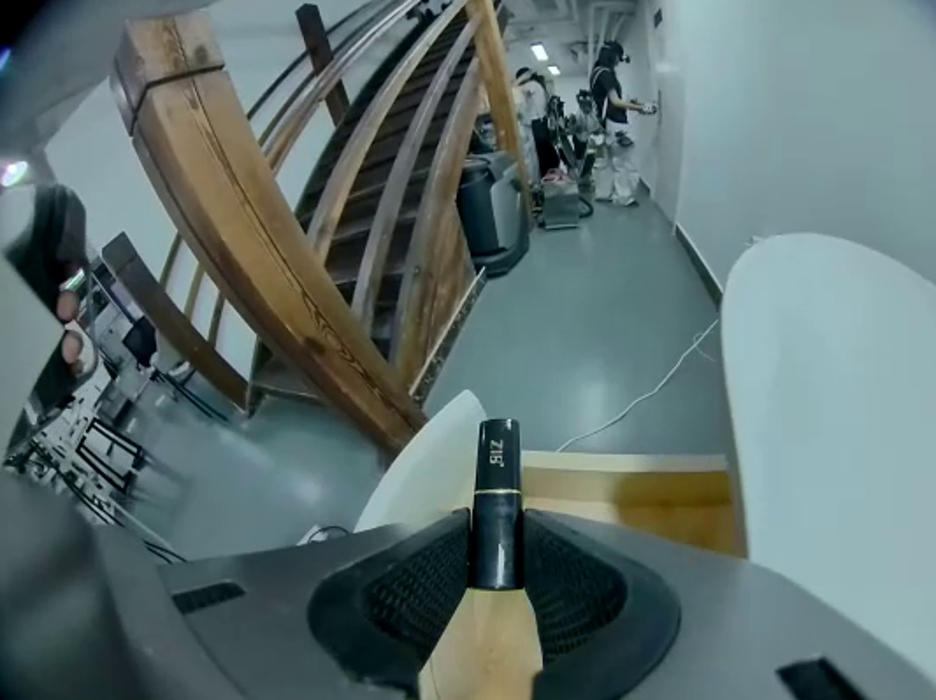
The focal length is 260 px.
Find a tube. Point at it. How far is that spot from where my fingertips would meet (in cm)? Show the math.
Where the fingertips would meet: pixel (484, 508), depth ≈ 10.7 cm
Tube: pixel (496, 499), depth ≈ 10.9 cm
Ahead = object depth - fingertip depth = 10.9 - 10.7 = 0.2 cm
Right of the fingertips ≈ 0.5 cm
Down from the fingertips ≈ -0.3 cm
Straight-line distance = √(ahead² + right² + down²) = √(0.2² + 0.5² + (-0.3)²) = 0.6 cm
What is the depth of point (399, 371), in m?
0.96
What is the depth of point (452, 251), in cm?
122.4
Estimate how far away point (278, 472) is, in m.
0.98
